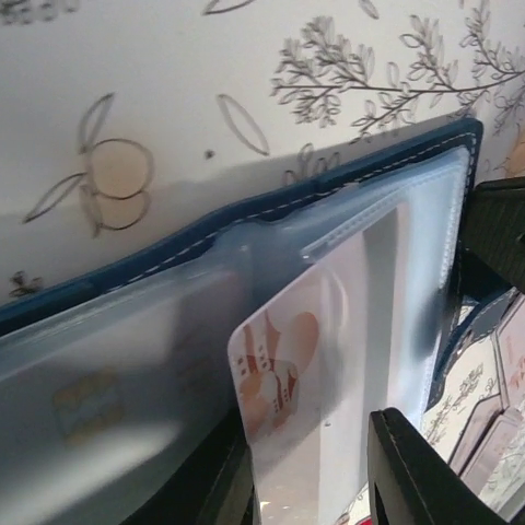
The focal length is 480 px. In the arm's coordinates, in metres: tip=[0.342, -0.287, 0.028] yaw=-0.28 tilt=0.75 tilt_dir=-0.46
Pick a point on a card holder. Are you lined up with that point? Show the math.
Card holder: pixel (72, 387)
Where the gripper would land if it went straight down: (302, 418)
Error right in the image ≈ -0.036 m
Error up in the image ≈ 0.028 m
Image right, in the arm's axes = (cos(yaw), sin(yaw)) = (cos(-0.28), sin(-0.28)) = (0.961, -0.276)
Image up, in the arm's axes = (-sin(yaw), cos(yaw)) = (0.276, 0.961)
Move = error right · image right + error up · image up = -0.036 · (0.961, -0.276) + 0.028 · (0.276, 0.961) = (-0.027, 0.037) m
Goal = tip + move = (0.342, -0.287) + (-0.027, 0.037) = (0.315, -0.250) m
Distance to move = √((-0.027)² + 0.037²) = 0.046 m
Lined up (within 0.02 m)? 0.046 ≥ 0.02, so no
